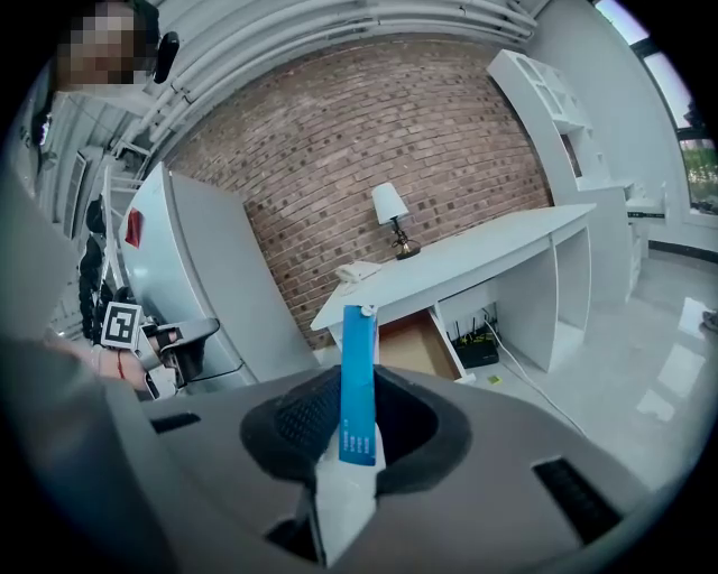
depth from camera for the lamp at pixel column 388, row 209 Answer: 750 millimeters
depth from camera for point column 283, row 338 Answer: 815 millimeters
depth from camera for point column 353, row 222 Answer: 928 millimeters
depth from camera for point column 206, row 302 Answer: 452 millimeters
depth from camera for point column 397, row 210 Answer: 743 millimeters
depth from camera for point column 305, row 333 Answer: 1098 millimeters
